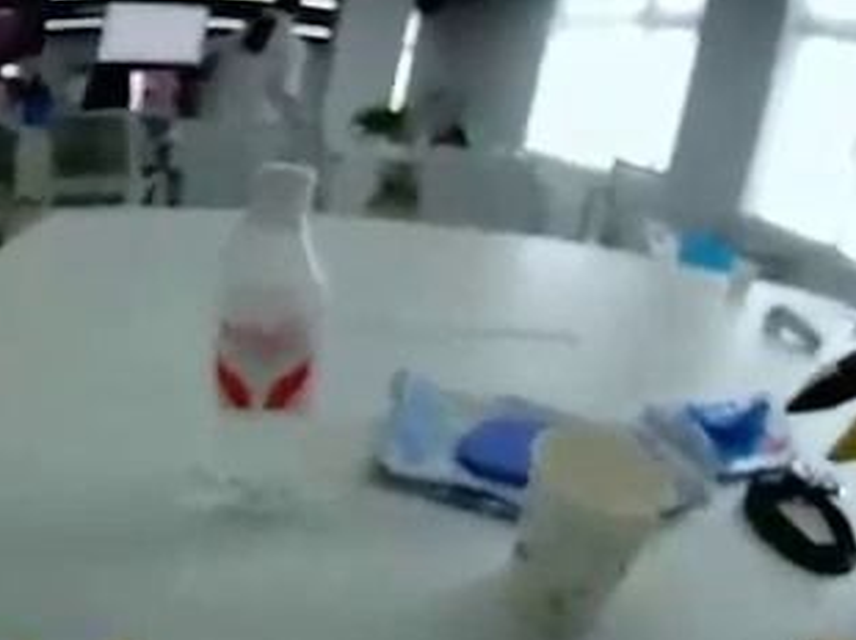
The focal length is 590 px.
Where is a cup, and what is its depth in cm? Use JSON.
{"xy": [600, 492], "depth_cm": 23.6}
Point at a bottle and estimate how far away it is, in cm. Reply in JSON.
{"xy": [269, 285], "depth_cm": 24.6}
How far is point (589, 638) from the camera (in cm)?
26.5
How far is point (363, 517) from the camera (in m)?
0.316
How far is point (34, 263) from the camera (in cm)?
58.4
